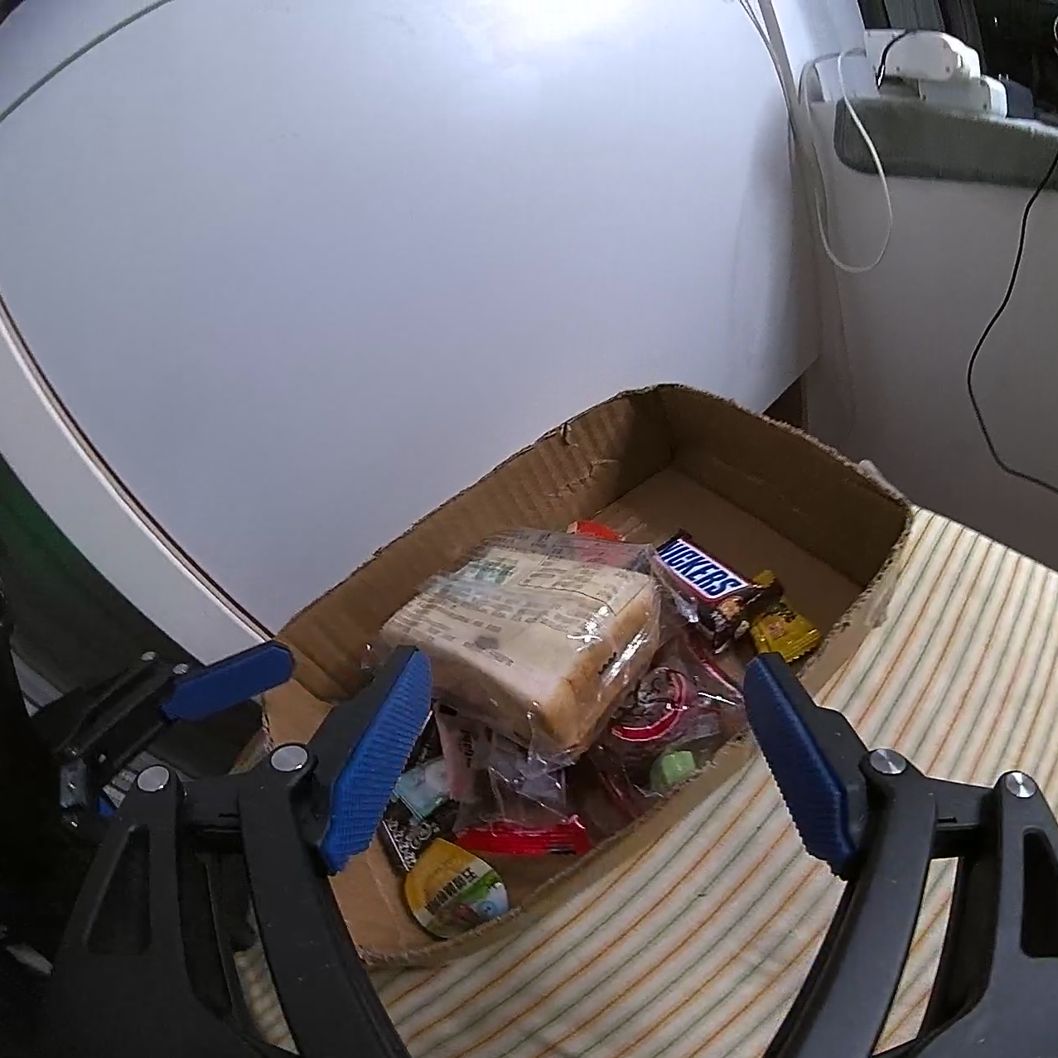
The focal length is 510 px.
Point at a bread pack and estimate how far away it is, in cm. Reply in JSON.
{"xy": [530, 629], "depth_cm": 17.5}
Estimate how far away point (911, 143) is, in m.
0.287
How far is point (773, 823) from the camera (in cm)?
15.7
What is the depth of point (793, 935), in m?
0.123
